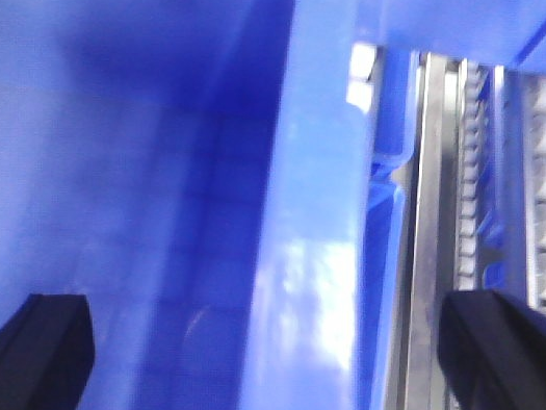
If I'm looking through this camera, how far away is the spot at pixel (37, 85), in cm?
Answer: about 31.1 centimetres
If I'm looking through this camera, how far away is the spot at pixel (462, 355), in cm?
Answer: about 10.6 centimetres
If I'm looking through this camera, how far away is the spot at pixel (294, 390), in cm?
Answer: about 10.2 centimetres
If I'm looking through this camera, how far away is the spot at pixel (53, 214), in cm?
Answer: about 28.7 centimetres
